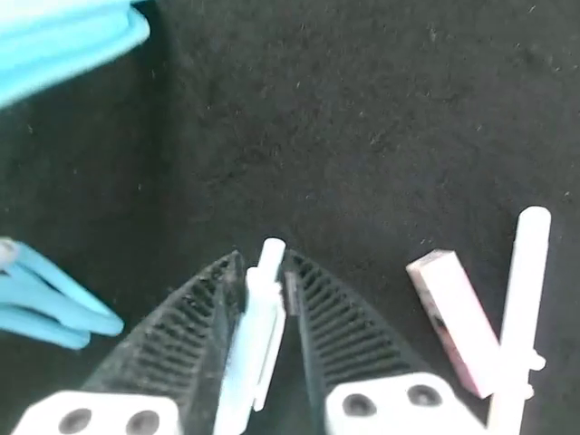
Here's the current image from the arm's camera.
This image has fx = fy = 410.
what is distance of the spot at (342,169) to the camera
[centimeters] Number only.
18.3

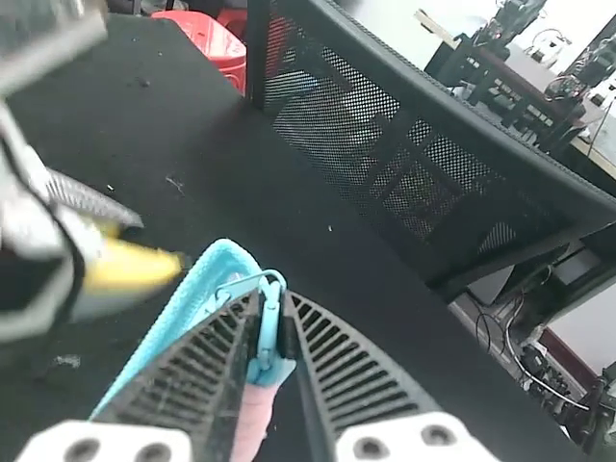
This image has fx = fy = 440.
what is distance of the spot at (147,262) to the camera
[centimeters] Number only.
21.2

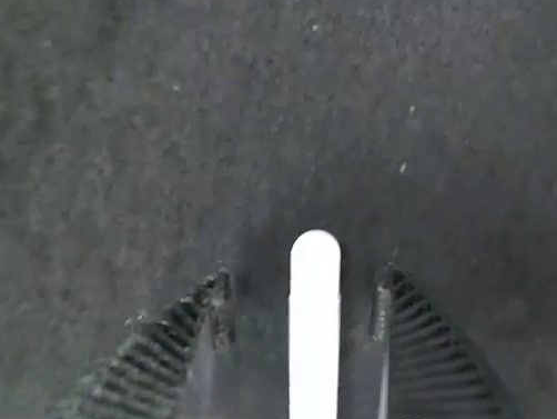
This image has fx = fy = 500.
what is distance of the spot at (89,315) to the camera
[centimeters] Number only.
13.3

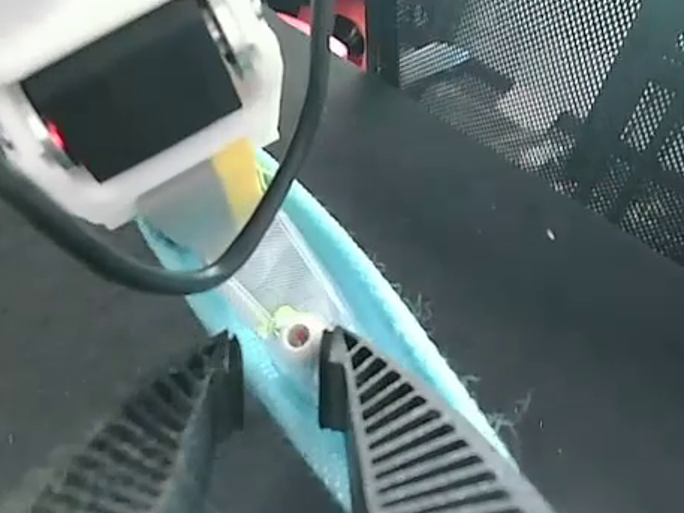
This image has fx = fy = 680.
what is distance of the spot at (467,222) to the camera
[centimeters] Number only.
46.1

